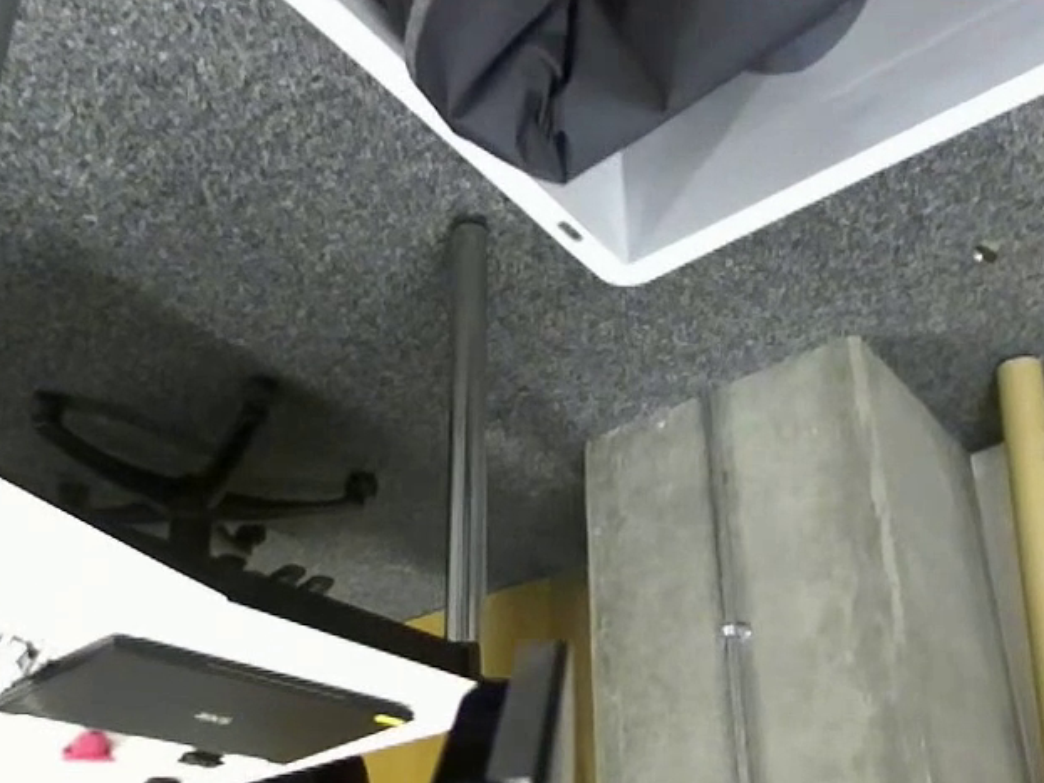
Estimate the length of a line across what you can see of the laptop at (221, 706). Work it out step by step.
Physical span ≈ 37.1 cm
Edge pixels: (39, 668), (364, 737)
Span in pixels = sqrt((364 - 39)^2 + (737 - 668)^2) = 332 px
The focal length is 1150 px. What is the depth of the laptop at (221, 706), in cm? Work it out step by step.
Depth = focal length * physical span / span in pixels = 1150 * 37.1 / 332 = 128.5 cm
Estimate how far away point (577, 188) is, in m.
0.60
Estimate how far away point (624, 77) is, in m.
0.47
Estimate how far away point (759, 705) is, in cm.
182.7
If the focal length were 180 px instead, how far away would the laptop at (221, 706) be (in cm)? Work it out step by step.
Depth = focal length * physical span / span in pixels = 180 * 37.1 / 332 = 20.1 cm
